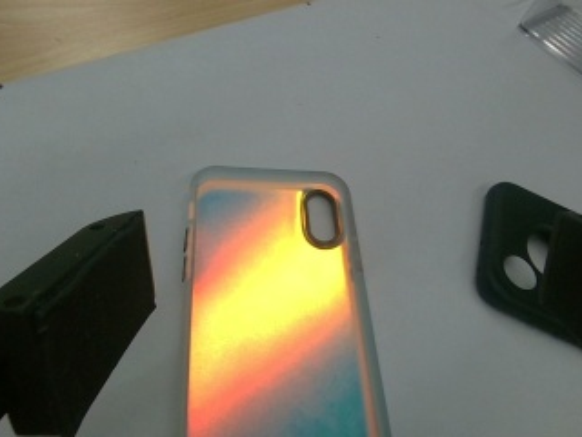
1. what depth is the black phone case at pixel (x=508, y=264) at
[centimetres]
19.0 cm
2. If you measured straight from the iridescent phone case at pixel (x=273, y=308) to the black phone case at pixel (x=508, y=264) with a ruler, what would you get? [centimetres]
11.8 cm
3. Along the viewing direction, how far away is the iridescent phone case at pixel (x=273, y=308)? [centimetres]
16.4 cm
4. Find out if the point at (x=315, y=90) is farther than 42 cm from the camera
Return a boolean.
false
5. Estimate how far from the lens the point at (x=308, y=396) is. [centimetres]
14.9 cm
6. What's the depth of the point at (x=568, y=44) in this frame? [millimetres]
331 mm
